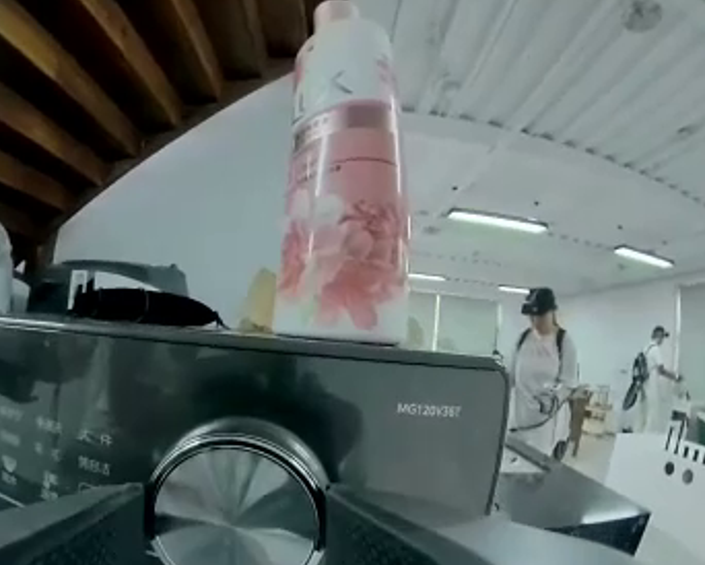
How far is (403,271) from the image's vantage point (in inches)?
5.40

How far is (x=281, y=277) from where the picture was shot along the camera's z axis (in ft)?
0.493

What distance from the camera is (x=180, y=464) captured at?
7.4 cm

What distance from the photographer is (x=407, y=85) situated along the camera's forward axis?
213.0 cm

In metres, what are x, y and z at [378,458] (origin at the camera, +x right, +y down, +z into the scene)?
(0.012, 0.062, 0.104)

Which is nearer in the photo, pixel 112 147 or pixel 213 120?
pixel 112 147

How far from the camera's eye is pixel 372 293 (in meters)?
0.128

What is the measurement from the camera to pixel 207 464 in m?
0.075

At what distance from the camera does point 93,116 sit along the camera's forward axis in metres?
1.025

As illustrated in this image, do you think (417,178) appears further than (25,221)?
Yes

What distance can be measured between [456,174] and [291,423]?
3.513 metres

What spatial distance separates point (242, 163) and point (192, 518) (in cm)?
174.7

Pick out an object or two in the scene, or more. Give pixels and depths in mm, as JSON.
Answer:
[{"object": "dial", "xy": [231, 512], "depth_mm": 74}]

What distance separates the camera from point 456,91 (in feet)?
7.116

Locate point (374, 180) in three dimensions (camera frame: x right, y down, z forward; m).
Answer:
(0.010, -0.044, 0.138)

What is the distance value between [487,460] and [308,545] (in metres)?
0.076

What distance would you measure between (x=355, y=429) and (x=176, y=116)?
6.069 ft

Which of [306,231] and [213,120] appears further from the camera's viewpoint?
[213,120]
